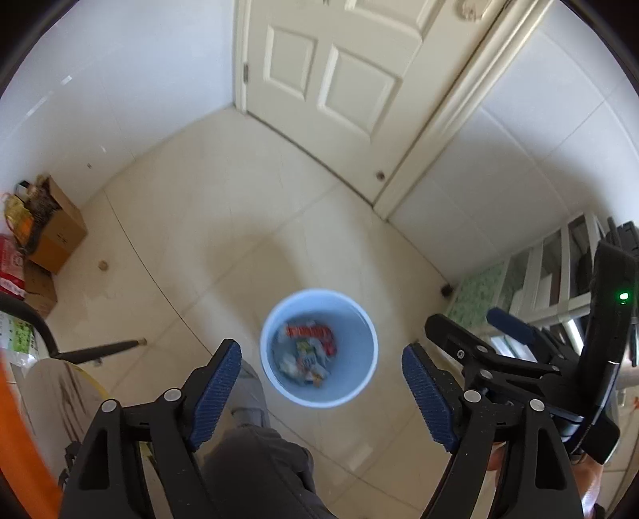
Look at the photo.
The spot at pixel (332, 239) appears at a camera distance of 96cm.
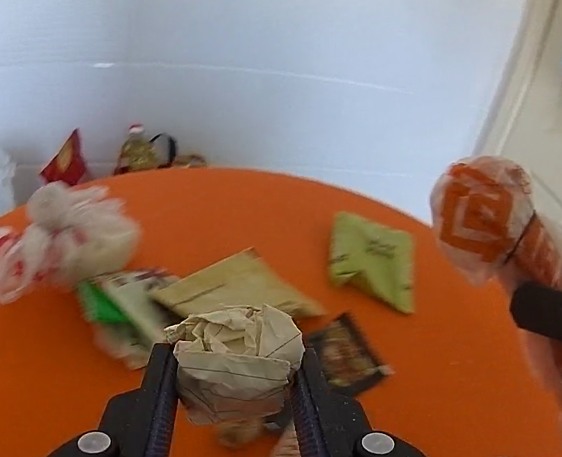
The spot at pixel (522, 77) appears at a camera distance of 123cm.
